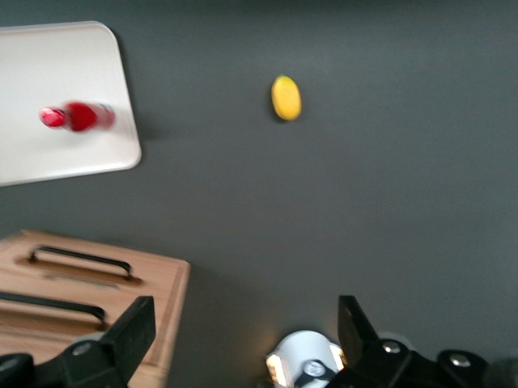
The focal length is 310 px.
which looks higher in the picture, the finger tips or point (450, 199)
point (450, 199)

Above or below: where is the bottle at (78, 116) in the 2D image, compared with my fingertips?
above

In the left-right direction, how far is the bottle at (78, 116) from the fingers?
10.6 inches left

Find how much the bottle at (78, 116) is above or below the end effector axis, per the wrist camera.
5.1 inches up

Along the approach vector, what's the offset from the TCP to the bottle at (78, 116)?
12.9 inches

